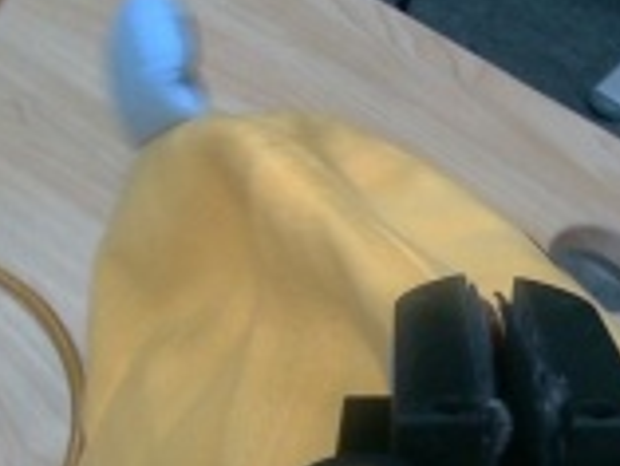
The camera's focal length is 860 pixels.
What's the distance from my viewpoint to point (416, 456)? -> 7.7 cm
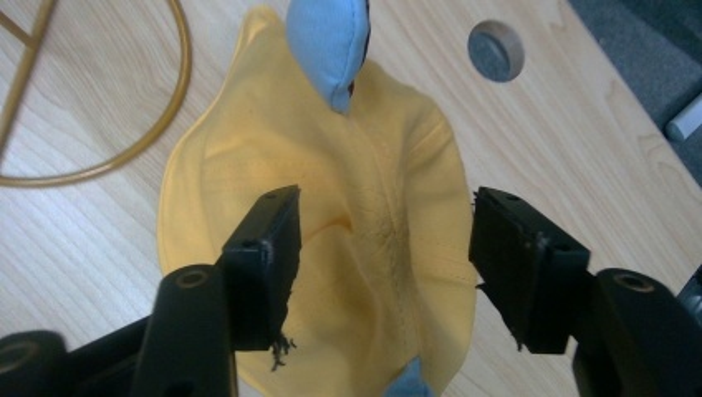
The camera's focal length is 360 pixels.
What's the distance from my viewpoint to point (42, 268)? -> 19.5 cm
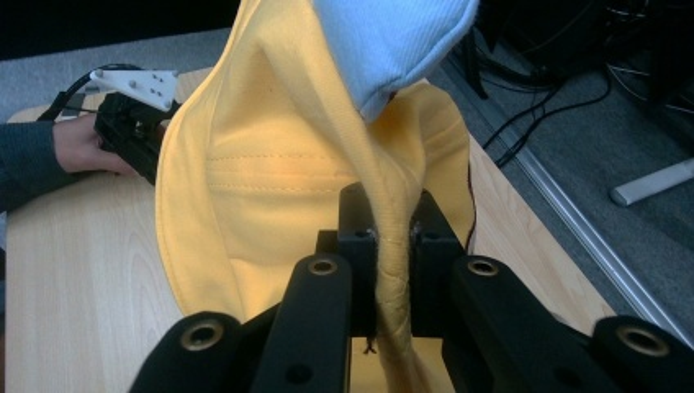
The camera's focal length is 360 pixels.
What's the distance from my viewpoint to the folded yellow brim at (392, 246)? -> 8.2 cm
